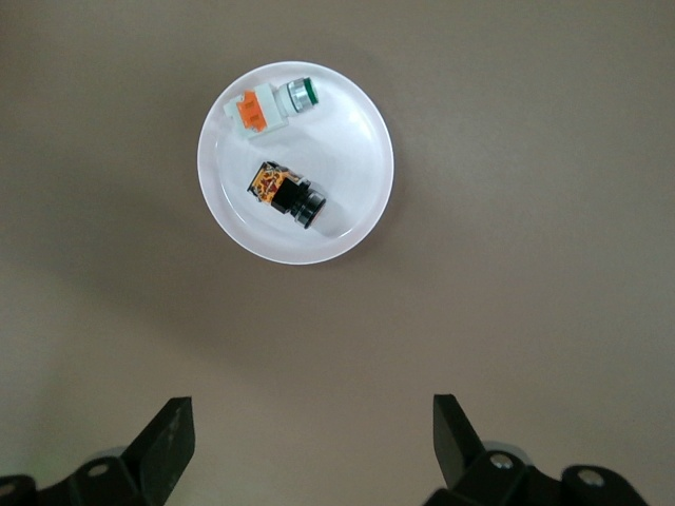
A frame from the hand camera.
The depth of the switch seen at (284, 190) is 37.0 cm.
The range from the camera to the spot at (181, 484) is 51.4 cm.
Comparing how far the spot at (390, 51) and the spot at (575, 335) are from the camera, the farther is the spot at (575, 335).
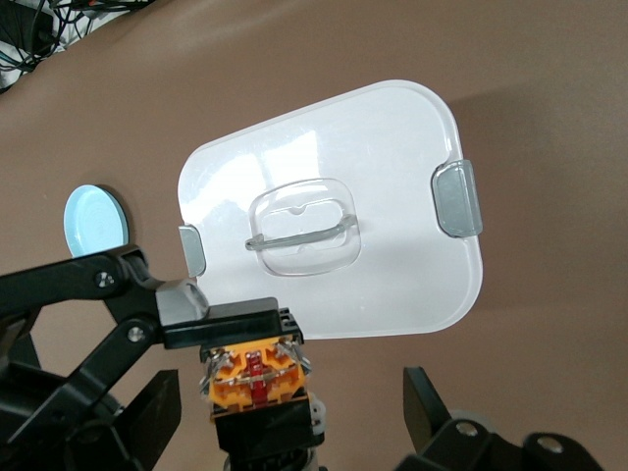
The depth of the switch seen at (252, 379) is 15.8 cm.
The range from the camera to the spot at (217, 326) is 17.0 cm.
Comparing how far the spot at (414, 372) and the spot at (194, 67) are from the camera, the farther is the spot at (194, 67).
